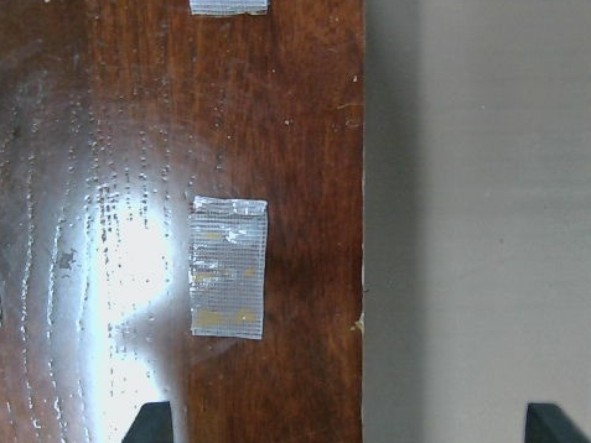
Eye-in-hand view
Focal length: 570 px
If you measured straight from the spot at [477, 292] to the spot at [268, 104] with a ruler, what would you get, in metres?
0.298 m
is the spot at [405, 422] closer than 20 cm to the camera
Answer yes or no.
no
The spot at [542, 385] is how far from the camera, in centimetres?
47.4 cm
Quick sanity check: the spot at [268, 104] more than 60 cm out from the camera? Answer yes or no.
no
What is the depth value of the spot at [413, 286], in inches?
18.3 in
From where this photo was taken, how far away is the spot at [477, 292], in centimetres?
46.6 cm
